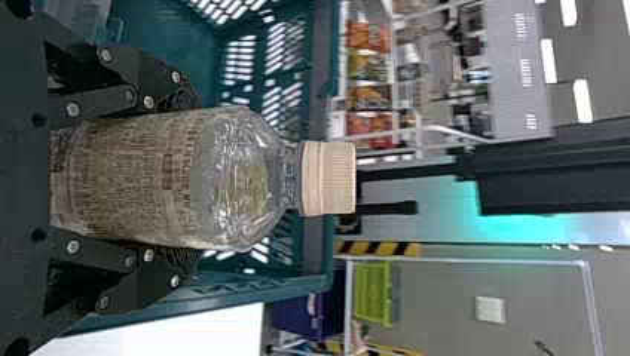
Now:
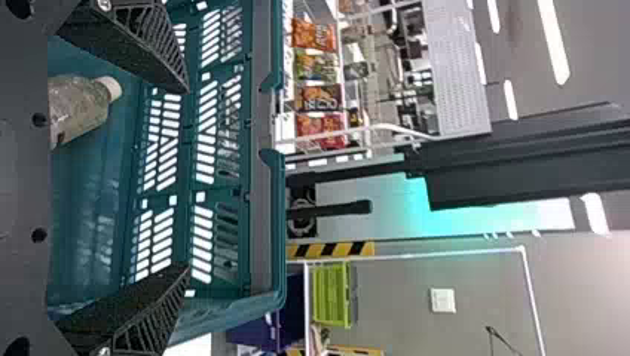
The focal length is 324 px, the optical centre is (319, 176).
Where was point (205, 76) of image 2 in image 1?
[269, 82]
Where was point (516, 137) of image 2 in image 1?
[581, 143]
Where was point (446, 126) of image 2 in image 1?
[502, 130]
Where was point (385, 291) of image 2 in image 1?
[428, 294]
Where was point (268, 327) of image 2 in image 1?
[309, 317]
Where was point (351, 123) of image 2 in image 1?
[401, 124]
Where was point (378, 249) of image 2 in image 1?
[423, 251]
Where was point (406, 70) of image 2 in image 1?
[463, 68]
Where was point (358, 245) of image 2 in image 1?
[403, 245]
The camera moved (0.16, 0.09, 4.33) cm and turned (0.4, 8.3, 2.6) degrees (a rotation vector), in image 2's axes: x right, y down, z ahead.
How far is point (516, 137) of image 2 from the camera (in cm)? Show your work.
Match in image 1: (581, 143)
Lens distortion: small
With the camera's turn undone = (581, 143) rotated by (-0.4, -8.3, -2.6) degrees = (509, 139)
Shift in x = 509 - 516 = -7 px, too small to triangulate
Depth ≈ 121.0 cm
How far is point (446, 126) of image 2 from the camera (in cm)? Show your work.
Match in image 1: (502, 130)
Lens distortion: small
With the camera's turn undone = (502, 130) rotated by (-0.4, -8.3, -2.6) degrees = (442, 129)
Shift in x = 442 - 446 = -4 px, too small to triangulate
Depth ≈ 135.8 cm
